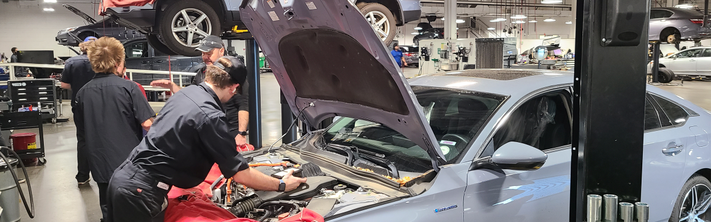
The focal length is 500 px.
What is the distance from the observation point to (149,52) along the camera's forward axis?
37.8 ft

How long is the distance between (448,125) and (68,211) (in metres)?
3.59

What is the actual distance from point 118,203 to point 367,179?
108 cm

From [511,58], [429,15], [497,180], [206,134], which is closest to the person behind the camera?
[206,134]

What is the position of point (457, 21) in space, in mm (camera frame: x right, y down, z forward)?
(5362, -4725, 26234)

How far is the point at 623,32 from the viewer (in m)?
1.67

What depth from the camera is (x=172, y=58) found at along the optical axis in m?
11.6

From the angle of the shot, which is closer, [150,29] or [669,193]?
[669,193]

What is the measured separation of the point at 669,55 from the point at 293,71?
19120 mm

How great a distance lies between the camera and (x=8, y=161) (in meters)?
2.61

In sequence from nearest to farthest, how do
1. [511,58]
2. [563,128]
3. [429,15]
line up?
1. [563,128]
2. [511,58]
3. [429,15]

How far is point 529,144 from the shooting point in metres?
2.69

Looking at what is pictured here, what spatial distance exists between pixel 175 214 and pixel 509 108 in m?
1.68

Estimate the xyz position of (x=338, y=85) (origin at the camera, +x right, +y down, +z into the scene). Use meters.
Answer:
(-0.09, -0.14, 2.65)

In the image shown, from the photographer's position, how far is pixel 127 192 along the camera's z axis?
79.7 inches

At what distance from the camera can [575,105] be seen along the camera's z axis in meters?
1.88

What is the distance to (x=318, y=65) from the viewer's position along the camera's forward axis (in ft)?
8.66

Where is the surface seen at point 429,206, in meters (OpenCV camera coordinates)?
(0.32, 0.41, 2.12)

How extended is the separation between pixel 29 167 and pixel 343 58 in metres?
5.50

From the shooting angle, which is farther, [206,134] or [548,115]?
[548,115]

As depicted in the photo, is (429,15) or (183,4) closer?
(183,4)

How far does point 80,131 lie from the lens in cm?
384

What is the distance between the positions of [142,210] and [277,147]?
4.25 feet
